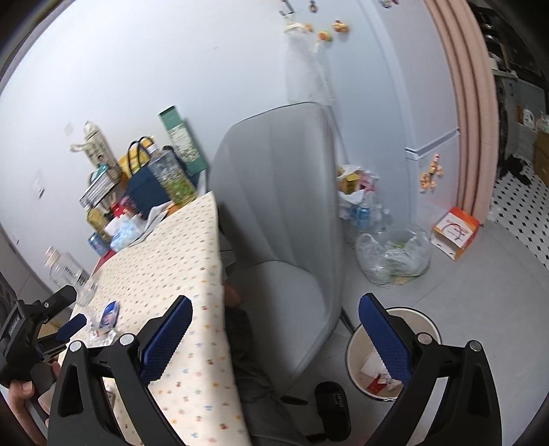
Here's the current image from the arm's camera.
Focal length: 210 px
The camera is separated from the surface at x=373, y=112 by 0.701 m.
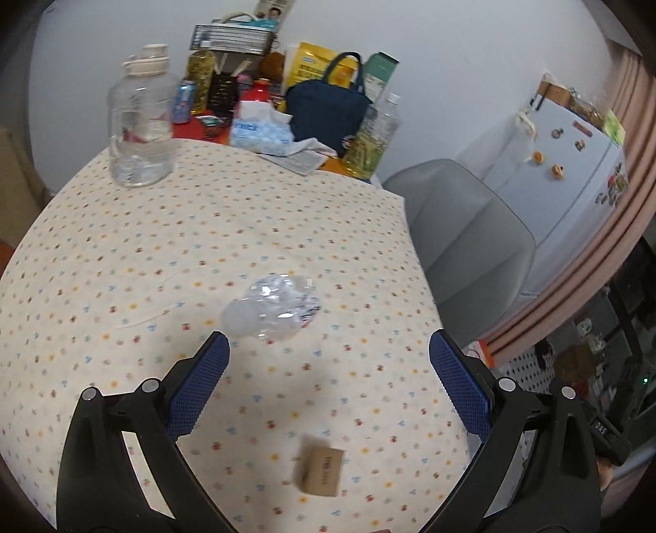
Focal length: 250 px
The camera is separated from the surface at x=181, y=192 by 0.337 m.
